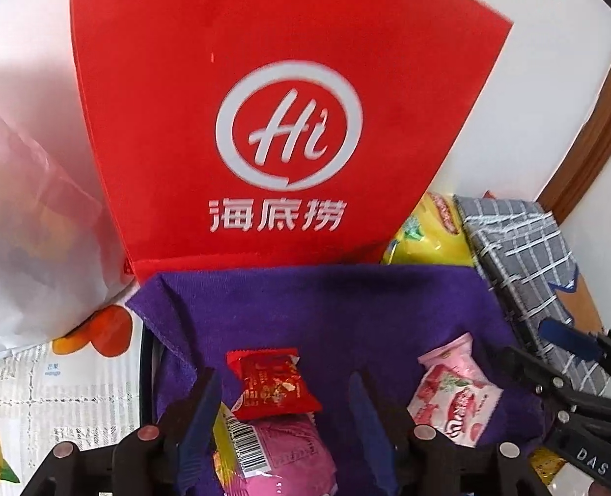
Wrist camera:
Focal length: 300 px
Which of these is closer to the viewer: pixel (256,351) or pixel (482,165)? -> In the comparison between pixel (256,351) and pixel (482,165), the closer to the camera is pixel (256,351).
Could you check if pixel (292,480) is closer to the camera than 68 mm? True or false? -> False.
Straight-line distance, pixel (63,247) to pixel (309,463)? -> The segment joining pixel (63,247) and pixel (309,463) has a length of 209 mm.
